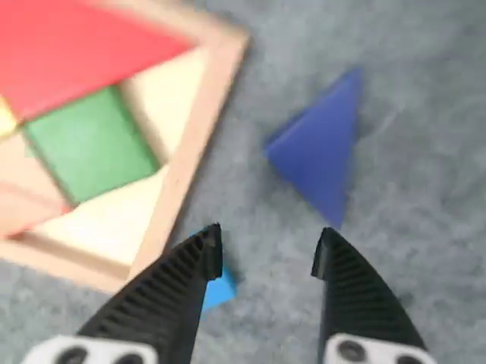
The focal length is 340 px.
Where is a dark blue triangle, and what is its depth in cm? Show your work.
Location: (319, 155)
Endpoints: (275, 138), (351, 149)
Span in the image = sqrt((351 - 275)**2 + (149 - 138)**2) = 77 px
Real span ~ 3.0 cm
Depth = focal length * real span / span in the image = 340 * 3.0 / 77 = 13.2 cm
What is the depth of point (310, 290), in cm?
16.0
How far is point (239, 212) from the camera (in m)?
0.147
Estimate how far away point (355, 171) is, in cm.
14.1
